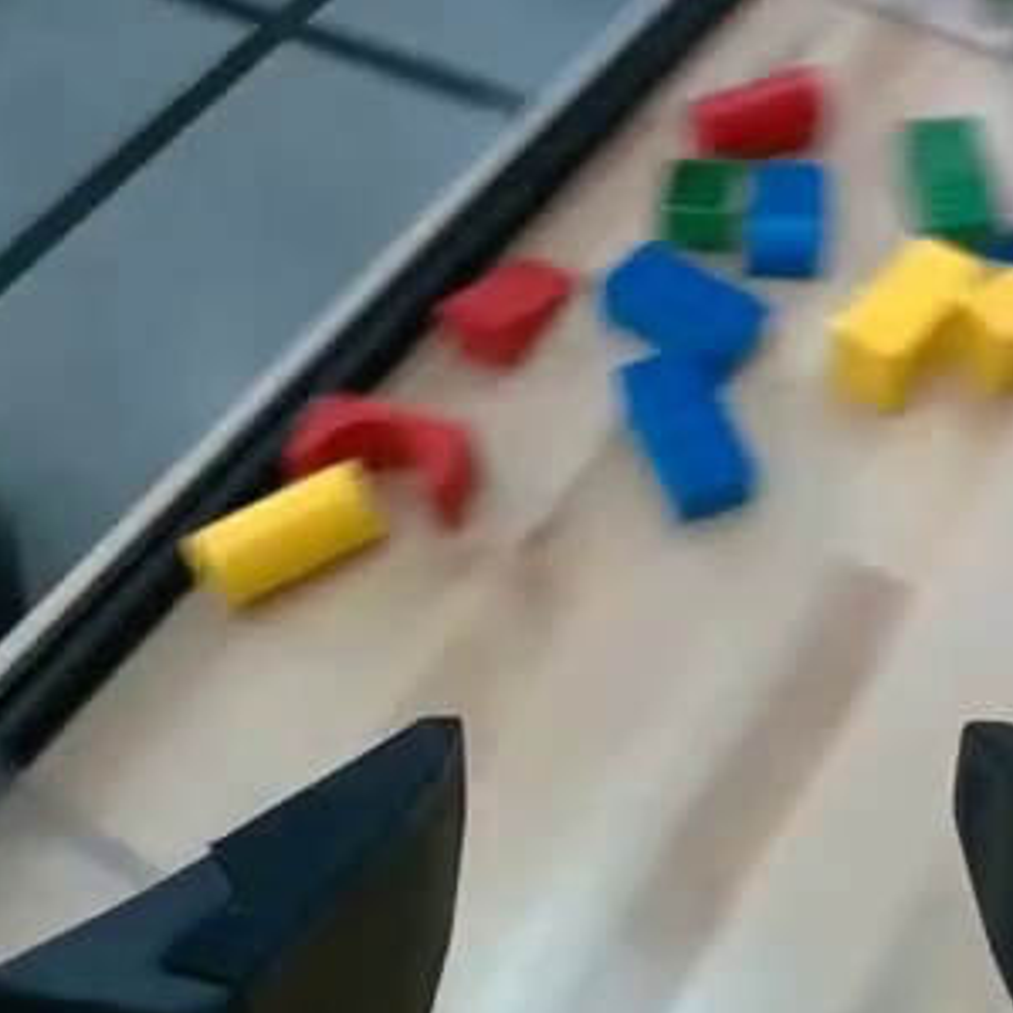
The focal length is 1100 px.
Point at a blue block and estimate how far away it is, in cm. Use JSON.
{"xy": [686, 431], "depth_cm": 39.3}
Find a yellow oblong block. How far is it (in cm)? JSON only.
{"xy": [279, 540], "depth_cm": 37.8}
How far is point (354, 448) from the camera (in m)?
0.403
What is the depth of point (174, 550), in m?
0.388
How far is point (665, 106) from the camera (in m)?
0.513
